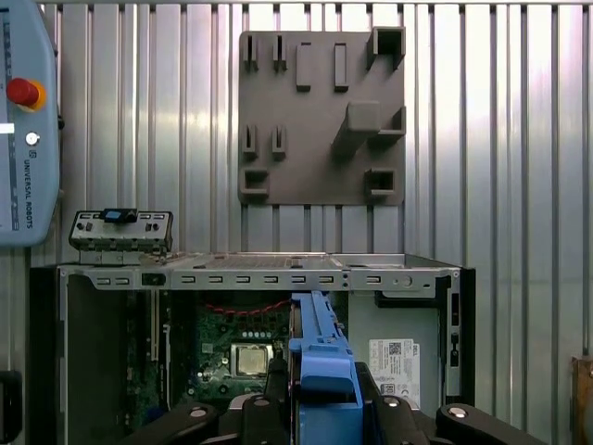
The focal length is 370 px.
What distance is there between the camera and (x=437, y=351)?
1.001 feet

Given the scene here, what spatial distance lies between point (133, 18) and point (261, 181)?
0.270 metres

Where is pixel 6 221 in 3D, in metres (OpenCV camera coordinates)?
(-0.339, -0.007, 0.424)

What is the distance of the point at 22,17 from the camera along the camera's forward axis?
42.3 cm

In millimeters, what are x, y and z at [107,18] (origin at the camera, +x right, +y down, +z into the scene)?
(-243, -267, 463)

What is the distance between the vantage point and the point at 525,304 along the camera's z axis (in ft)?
1.530

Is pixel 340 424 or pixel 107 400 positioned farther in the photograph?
pixel 107 400

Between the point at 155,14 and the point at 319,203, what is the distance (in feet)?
1.054

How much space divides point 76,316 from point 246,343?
0.193m

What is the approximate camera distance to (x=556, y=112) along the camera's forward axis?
468 mm

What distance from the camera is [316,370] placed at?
4.75 inches

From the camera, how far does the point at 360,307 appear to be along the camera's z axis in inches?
12.09

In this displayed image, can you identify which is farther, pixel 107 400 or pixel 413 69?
pixel 413 69

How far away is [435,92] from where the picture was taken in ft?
1.531

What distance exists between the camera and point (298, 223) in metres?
0.463

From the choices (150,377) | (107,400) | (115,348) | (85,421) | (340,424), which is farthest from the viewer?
(150,377)

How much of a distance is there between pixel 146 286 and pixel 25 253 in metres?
0.282

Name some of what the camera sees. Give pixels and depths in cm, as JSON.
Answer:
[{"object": "teach pendant", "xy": [24, 120], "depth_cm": 42.0}, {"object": "motherboard", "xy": [241, 357], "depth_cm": 44.0}, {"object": "grey fixture plate", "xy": [320, 110], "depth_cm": 45.4}]
